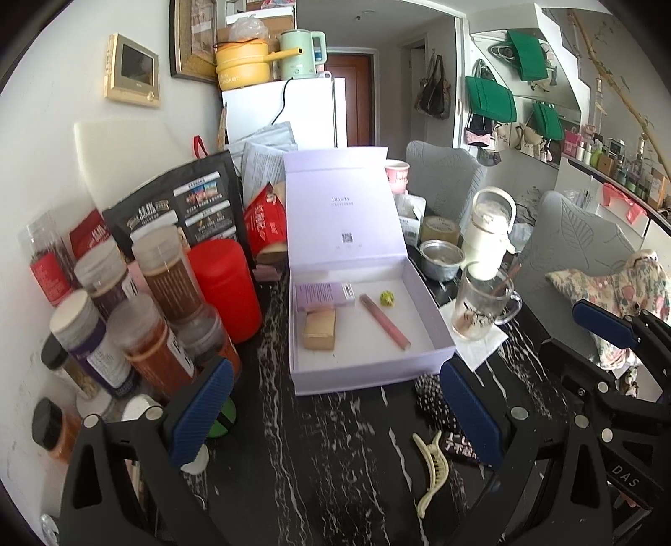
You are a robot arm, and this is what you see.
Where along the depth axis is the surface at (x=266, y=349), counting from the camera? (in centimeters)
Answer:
approximately 39 cm
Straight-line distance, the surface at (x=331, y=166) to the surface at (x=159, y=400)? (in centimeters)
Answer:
approximately 53 cm
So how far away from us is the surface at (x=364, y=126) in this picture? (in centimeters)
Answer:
approximately 339 cm
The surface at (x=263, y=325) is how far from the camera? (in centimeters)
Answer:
approximately 43 cm
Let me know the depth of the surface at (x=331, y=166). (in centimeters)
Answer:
approximately 52 cm
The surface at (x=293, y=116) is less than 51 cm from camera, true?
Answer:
no
